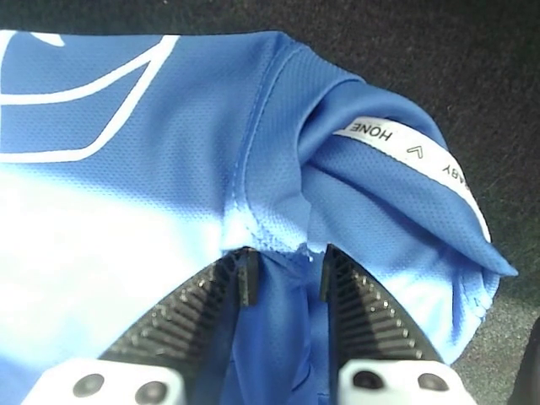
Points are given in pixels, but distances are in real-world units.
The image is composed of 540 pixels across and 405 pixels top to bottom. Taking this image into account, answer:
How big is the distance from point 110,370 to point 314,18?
0.13 m

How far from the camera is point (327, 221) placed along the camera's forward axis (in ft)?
0.44

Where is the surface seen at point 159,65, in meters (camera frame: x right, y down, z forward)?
(-0.035, -0.043, 0.125)

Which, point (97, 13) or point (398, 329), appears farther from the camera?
point (97, 13)

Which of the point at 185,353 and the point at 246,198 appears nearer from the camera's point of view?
the point at 185,353

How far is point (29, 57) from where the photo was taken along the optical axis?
128mm

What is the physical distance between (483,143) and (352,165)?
0.185ft

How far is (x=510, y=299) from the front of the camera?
0.16 m

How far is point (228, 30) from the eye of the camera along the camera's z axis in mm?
142

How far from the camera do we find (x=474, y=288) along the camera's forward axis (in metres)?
0.14

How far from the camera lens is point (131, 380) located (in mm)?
75

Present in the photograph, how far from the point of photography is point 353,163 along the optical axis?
0.426ft

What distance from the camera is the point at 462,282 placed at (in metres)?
0.14

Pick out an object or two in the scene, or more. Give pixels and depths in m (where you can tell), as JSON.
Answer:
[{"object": "white outlined graphic", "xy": [85, 110]}, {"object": "narrow white label", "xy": [413, 152], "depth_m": 0.128}]

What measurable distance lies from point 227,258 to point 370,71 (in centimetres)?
8.6

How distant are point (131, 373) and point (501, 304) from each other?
0.15 metres

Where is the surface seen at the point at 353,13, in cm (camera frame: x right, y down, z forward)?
(3.2, -6.7, 14.0)
